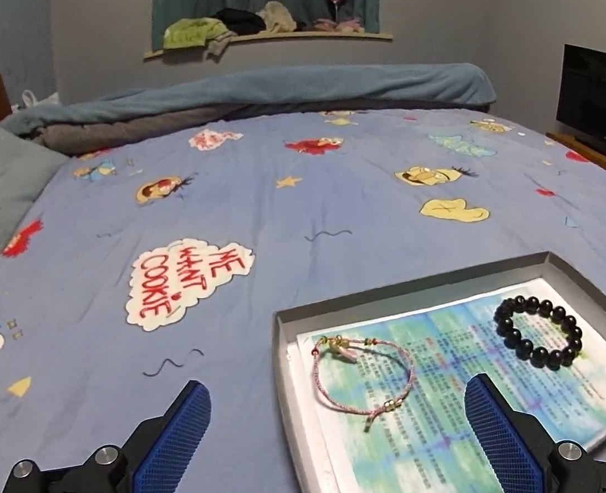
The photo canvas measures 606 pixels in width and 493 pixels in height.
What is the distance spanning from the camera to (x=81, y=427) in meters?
0.209

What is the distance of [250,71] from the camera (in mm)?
1060

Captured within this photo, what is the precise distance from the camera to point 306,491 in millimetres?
143

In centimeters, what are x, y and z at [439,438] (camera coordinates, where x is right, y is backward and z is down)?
(8.8, -18.5, 12.4)

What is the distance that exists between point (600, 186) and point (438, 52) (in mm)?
2054

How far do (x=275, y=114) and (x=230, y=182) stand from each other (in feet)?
1.925

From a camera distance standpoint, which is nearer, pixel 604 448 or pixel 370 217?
pixel 604 448

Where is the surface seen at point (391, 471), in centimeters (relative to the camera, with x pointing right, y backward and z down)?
(5.2, -17.0, 13.6)

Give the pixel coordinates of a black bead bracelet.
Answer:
(539, 331)

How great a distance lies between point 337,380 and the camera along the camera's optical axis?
239mm

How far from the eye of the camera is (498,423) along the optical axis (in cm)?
7.3

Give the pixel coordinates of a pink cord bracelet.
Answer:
(364, 376)

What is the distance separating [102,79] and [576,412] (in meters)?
2.546

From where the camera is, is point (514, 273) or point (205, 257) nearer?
point (514, 273)

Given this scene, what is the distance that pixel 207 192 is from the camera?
56.7 cm

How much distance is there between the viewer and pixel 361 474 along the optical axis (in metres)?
0.171

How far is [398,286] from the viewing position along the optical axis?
11.02 inches

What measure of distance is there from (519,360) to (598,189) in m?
0.582

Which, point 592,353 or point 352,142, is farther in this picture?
point 352,142
